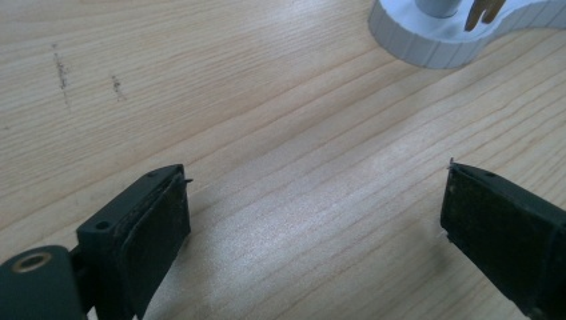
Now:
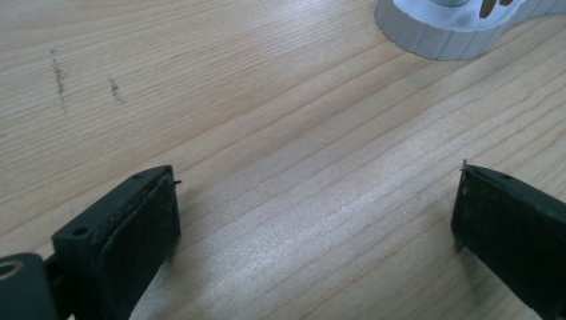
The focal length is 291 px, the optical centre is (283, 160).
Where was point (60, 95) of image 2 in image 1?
[63, 90]
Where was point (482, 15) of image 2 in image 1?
[467, 28]
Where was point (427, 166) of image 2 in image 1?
[412, 167]
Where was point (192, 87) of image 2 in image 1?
[193, 86]
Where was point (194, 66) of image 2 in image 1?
[194, 65]
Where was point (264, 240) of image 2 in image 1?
[260, 233]
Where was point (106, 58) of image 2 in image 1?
[107, 54]
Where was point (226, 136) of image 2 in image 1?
[225, 135]
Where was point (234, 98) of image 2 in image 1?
[232, 98]
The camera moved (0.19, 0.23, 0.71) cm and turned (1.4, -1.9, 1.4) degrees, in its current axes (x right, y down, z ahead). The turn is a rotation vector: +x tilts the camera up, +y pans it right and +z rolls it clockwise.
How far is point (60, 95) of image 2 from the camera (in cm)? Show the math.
Same point in image 1: (63, 90)
Lens distortion: small
With the camera's turn undone = (63, 90) rotated by (-1.4, 1.9, -1.4) degrees = (77, 104)
Disparity in x = 77 - 60 = 17 px
Pixels from centre = 77 - 283 = -206 px
Depth = (focal length · move right - pixels from centre · move ahead) / disparity = (291 · 0.19 - (-206) · 0.71) / 17 = (55.29 - (-146.26)) / 17 = 201.55 / 17 = 11.9 cm
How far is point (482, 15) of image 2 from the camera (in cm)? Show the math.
Same point in image 1: (467, 28)
Lens distortion: small
With the camera's turn undone = (467, 28) rotated by (-1.4, 1.9, -1.4) degrees = (475, 29)
Disparity in y = 29 - 15 = 14 px
Pixels from centre = 29 - 160 = -131 px
Depth = (focal length · move down - pixels from centre · move ahead) / disparity = (291 · 0.23 - (-131) · 0.71) / 14 = (66.93 - (-93.01)) / 14 = 159.94 / 14 = 11.4 cm
